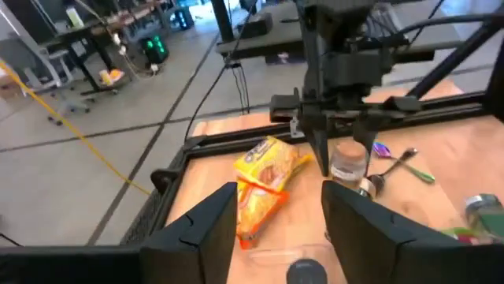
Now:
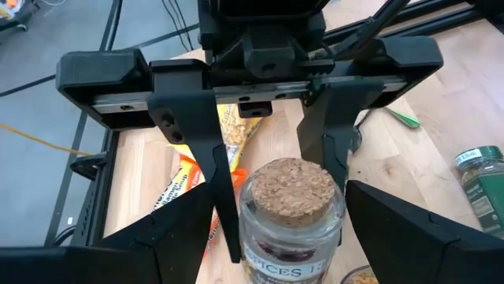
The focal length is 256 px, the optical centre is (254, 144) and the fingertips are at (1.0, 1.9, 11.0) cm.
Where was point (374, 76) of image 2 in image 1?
[388, 110]
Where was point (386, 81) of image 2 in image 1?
[393, 112]
